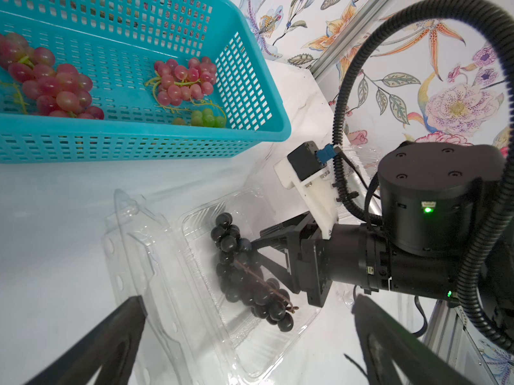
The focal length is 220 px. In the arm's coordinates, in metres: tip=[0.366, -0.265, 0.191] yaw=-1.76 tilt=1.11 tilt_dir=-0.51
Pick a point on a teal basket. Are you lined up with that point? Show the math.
Teal basket: at (110, 36)
Where the gripper would land if lowered straight down: (160, 321)
Error right in the picture ≈ -0.145 m
Error up in the picture ≈ 0.340 m
Picture right, in the arm's axes = (cos(yaw), sin(yaw)) = (cos(-1.76), sin(-1.76)) = (-0.188, -0.982)
Picture up, in the arm's axes = (-sin(yaw), cos(yaw)) = (0.982, -0.188)
Move = error right · picture right + error up · picture up = -0.145 · (-0.188, -0.982) + 0.340 · (0.982, -0.188) = (0.361, 0.078) m
Target = tip + move = (0.366, -0.265) + (0.361, 0.078) = (0.727, -0.187) m
Length of the move = √(0.361² + 0.078²) = 0.369 m
Lined up (within 0.02 m)? 0.369 ≥ 0.02, so no
